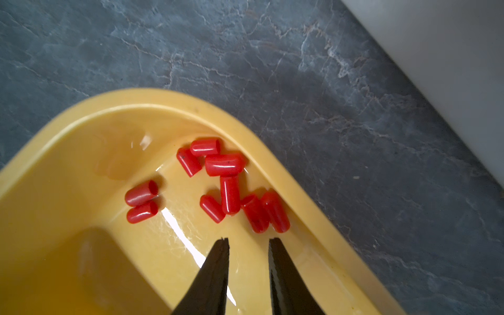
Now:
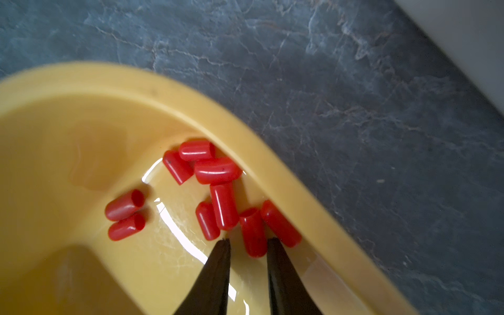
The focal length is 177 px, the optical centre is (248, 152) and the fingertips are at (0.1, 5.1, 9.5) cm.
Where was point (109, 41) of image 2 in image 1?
[132, 51]
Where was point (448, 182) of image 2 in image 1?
[409, 180]
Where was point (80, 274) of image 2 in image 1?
[99, 253]
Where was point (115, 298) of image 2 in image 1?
[128, 274]
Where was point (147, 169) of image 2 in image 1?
[161, 163]
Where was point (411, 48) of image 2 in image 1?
[382, 71]
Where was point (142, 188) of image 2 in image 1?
[157, 180]
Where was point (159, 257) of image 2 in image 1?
[168, 239]
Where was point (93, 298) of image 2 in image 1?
[110, 273]
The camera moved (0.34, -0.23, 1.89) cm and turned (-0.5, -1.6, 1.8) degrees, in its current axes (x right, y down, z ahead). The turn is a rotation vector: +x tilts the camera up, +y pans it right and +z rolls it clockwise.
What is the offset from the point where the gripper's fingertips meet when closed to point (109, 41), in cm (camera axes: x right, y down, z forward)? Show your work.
Match in image 1: (132, 51)
Lens distortion: small
Corrected for the turn = (132, 51) rotated by (0.5, 1.6, -1.8) degrees = (135, 54)
Parallax in x = 135 - 109 = 26 px
Pixels from centre = 135 - 248 = -113 px
Depth = (focal length · move right - pixels from centre · move ahead) / parallax = (177 · 0.34 - (-113) · 1.89) / 26 = (60.18 - (-213.57)) / 26 = 273.75 / 26 = 10.5 cm
Right of the camera ≈ -8.3 cm
Down from the camera ≈ -6.2 cm
Offset = (right, down, depth) - fingertips = (-8.3, -6.2, 10.5) - (0.1, 5.1, 9.5) = (-8.4, -11.3, 1.0) cm
Between the fingers? no
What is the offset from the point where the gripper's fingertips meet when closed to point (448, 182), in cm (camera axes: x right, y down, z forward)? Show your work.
Match in image 1: (409, 180)
Lens distortion: small
Corrected for the turn = (409, 180) rotated by (0.5, 1.6, -1.8) degrees = (419, 174)
Parallax in x = 419 - 448 = -29 px
Pixels from centre = 419 - 248 = 171 px
Depth = (focal length · move right - pixels from centre · move ahead) / parallax = (177 · 0.34 - 171 · 1.89) / (-29) = (60.18 - 323.19) / (-29) = -263.01 / (-29) = 9.1 cm
Right of the camera = (x - centre x) · depth / focal length = (448 - 248) · 9.1 / 177 = 10.3 cm
Down from the camera = (y - centre y) · depth / focal length = (182 - 152) · 9.1 / 177 = 1.5 cm
Offset = (right, down, depth) - fingertips = (10.3, 1.5, 9.1) - (0.1, 5.1, 9.5) = (10.2, -3.6, -0.4) cm
Between the fingers? no
